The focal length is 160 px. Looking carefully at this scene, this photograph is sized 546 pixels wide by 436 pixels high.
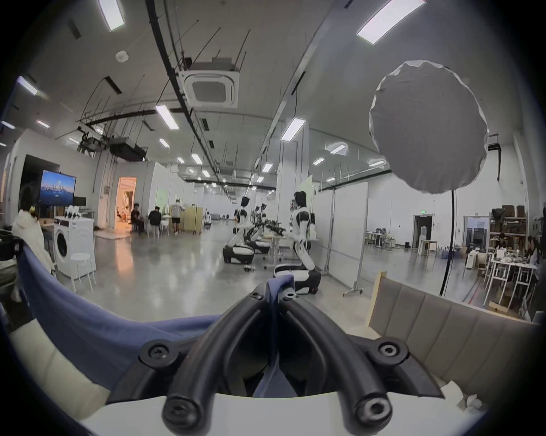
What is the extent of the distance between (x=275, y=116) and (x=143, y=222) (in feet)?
20.198

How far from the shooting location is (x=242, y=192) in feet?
27.421

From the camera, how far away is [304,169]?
6.169 metres

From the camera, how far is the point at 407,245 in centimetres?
771.9

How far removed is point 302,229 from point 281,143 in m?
5.080

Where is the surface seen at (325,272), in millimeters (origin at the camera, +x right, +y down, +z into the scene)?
(1116, 1143, 3183)

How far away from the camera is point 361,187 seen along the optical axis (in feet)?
7.603

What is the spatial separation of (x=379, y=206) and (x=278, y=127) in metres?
7.650

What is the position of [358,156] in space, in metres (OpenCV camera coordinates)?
(4.570, -3.260, 7.457)

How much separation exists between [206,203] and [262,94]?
19.003ft

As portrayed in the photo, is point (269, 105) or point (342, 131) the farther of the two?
point (342, 131)

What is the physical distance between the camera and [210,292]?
203.9cm

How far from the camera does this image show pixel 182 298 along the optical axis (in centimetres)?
170.6

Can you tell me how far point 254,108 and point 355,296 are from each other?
21.588 feet

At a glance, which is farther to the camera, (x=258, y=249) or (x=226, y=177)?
(x=226, y=177)

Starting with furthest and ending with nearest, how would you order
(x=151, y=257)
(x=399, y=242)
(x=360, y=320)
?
(x=399, y=242)
(x=151, y=257)
(x=360, y=320)

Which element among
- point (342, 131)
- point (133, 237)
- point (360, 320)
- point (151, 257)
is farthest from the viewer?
point (342, 131)

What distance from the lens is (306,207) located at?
235.6cm

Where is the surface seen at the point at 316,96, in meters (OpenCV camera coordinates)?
(1.436, -4.021, 4.241)

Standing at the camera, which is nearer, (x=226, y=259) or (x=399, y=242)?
(x=226, y=259)

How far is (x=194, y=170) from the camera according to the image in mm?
7800

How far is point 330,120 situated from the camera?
18.038 ft

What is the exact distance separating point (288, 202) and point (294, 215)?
3.735 m
